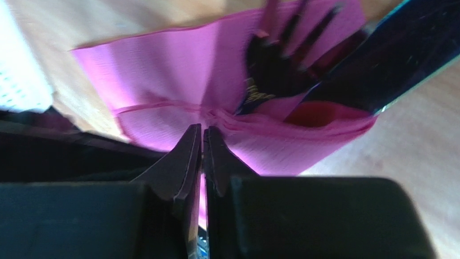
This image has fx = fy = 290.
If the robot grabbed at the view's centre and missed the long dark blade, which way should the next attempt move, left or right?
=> right
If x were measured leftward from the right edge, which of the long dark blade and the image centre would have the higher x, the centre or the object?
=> the centre
